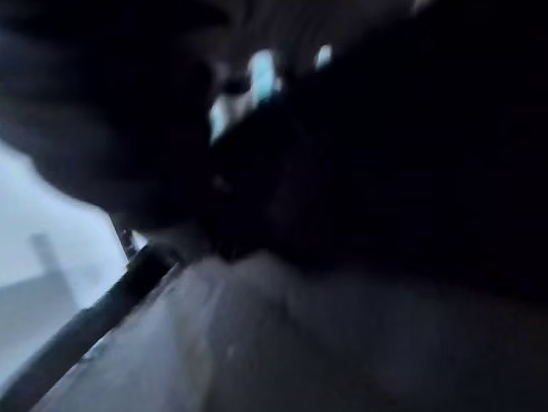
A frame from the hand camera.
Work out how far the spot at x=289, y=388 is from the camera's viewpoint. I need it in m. Roughly 0.080 metres from the viewpoint.
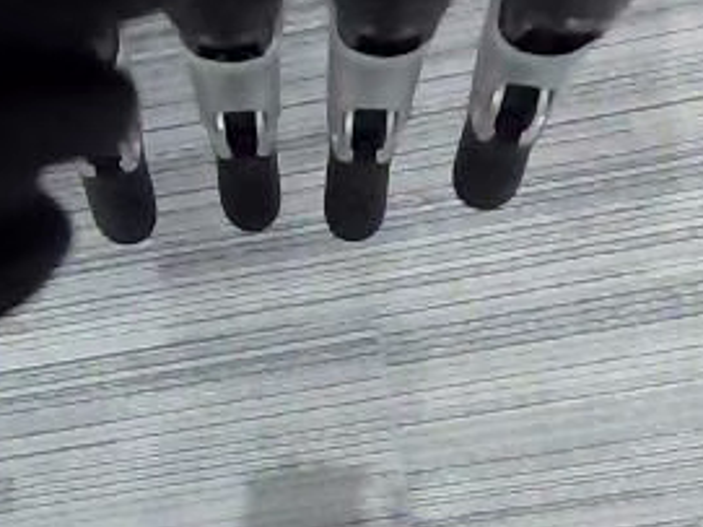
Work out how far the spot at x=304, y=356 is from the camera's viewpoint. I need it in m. Roughly 0.572 metres from the viewpoint.
